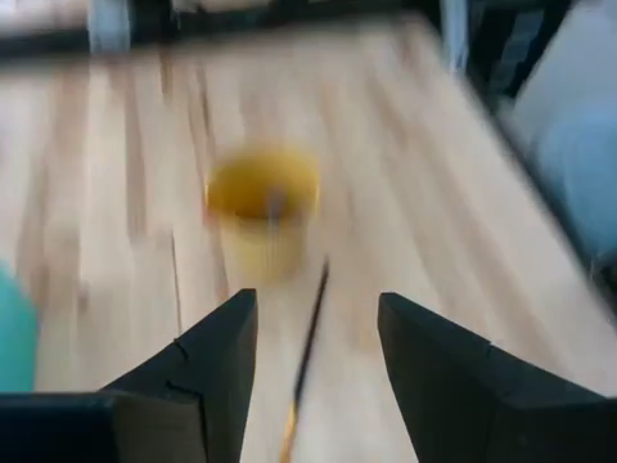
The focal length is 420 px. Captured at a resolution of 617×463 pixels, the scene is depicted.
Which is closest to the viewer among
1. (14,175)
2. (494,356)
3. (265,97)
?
(494,356)

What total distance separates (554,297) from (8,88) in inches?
25.19

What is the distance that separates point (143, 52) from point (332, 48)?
248 mm

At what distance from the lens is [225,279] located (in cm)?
37.1

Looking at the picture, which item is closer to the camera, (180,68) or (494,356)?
(494,356)

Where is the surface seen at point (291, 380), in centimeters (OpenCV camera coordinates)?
(-1.4, 11.8, 32.9)

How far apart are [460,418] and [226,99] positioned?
0.481 metres

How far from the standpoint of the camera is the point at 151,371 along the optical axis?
0.208ft

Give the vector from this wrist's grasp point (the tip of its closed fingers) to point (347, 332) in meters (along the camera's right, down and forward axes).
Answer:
(0.030, 0.065, 0.243)

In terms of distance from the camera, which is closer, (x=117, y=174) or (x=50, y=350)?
(x=50, y=350)

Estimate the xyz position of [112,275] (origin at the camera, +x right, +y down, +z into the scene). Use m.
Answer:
(-0.178, 0.040, 0.366)

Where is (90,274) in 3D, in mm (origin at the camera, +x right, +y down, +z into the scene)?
(-198, 39, 365)

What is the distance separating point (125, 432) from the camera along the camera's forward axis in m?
0.036

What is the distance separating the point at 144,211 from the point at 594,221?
1.495 feet

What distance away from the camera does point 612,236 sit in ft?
1.396

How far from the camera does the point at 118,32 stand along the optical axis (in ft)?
1.687

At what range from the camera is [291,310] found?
1.183 feet

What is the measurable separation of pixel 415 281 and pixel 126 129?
13.86 inches

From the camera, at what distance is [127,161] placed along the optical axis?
17.17 inches

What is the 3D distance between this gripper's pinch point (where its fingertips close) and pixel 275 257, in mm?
205

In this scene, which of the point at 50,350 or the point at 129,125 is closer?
the point at 50,350

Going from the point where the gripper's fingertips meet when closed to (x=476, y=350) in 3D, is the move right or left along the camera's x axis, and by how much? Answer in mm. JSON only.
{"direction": "right", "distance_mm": 26}

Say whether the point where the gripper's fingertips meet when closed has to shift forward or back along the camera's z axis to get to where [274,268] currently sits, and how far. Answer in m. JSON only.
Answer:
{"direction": "forward", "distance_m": 0.224}

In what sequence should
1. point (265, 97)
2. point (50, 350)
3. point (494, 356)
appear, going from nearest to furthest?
point (494, 356) < point (50, 350) < point (265, 97)

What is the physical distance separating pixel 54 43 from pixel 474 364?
62.4cm

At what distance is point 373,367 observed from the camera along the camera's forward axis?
1.110ft

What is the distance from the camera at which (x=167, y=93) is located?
0.494 metres
